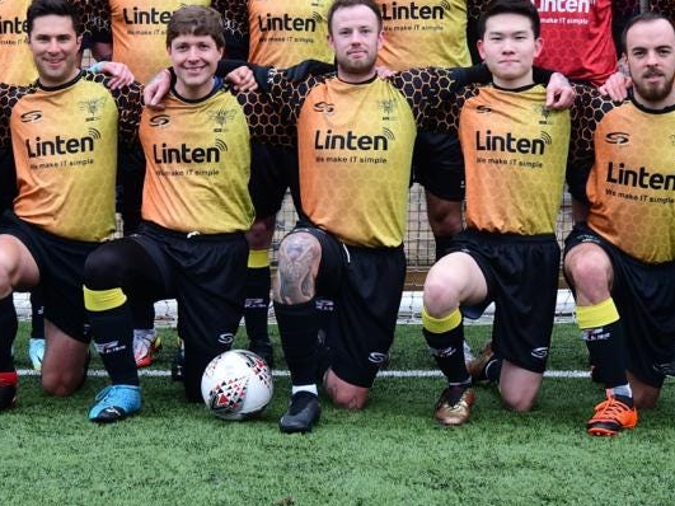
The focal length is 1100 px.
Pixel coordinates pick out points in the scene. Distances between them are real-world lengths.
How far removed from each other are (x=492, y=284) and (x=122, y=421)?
1.33 m

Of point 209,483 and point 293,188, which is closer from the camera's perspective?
point 209,483

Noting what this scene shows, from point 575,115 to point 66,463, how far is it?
2.07 m

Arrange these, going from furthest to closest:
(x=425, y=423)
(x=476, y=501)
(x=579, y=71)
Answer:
1. (x=579, y=71)
2. (x=425, y=423)
3. (x=476, y=501)

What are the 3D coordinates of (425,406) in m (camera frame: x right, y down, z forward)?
(0.31, 0.55, 3.94)

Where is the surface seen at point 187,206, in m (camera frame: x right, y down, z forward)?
(-0.54, -0.17, 3.92)

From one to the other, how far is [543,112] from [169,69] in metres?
1.35

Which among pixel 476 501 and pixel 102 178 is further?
pixel 102 178

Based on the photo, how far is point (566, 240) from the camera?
3.93 m

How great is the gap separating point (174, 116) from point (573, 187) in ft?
4.80

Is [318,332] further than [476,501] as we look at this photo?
Yes

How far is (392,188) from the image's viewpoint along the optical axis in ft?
12.7

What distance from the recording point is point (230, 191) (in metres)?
3.97

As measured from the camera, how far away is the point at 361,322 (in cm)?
389

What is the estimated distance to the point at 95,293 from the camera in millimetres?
3721

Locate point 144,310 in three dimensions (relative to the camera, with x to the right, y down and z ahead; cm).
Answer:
(-84, 25, 475)

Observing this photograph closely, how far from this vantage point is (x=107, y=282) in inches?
146

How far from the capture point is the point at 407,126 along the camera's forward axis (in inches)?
154

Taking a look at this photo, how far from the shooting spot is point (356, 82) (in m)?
3.90

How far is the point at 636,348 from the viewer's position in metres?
3.85

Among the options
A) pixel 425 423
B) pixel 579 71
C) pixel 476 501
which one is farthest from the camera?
pixel 579 71

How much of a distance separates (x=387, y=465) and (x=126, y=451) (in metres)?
0.77

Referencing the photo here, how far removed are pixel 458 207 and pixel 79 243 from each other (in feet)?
4.92
